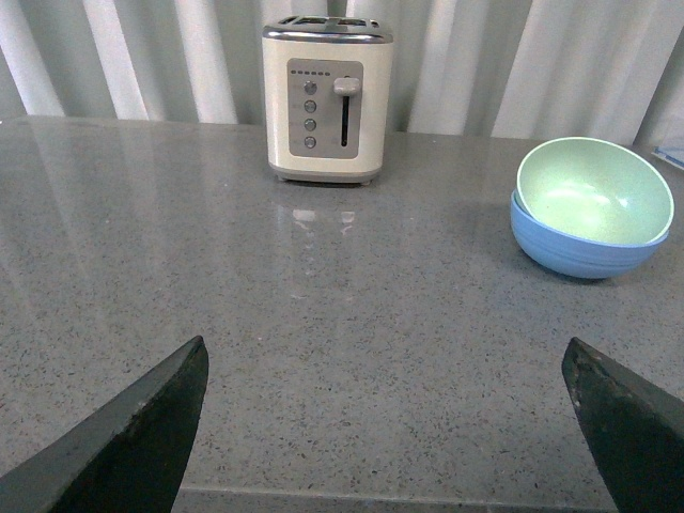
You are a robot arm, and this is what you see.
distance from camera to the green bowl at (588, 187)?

The green bowl at (588, 187) appears at a camera distance of 0.444 m.

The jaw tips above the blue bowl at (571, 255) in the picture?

No.

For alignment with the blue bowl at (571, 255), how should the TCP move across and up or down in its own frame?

To line the gripper up with the blue bowl at (571, 255) in its own frame, it should move 0.188 m to the right and 0.107 m down.

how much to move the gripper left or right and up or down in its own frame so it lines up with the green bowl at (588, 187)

Aligning the claw with the green bowl at (588, 187) in the end effector's frame takes 0.250 m to the right and 0.084 m down.

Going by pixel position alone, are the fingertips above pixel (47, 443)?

Yes.

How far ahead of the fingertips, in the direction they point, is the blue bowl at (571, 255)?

For the fingertips to be even with the blue bowl at (571, 255), the arm must advance 0.239 m.

